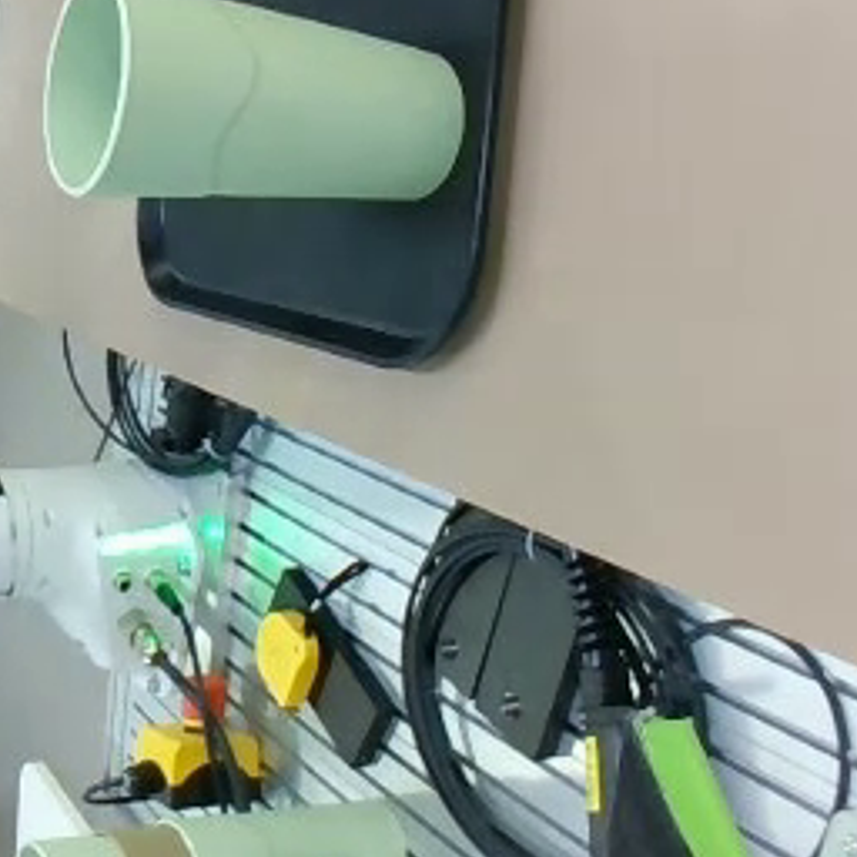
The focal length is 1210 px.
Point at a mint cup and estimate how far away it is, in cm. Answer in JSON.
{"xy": [179, 92], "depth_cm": 42.0}
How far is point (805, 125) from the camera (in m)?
0.345
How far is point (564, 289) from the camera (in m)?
0.446
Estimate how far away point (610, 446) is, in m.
0.425
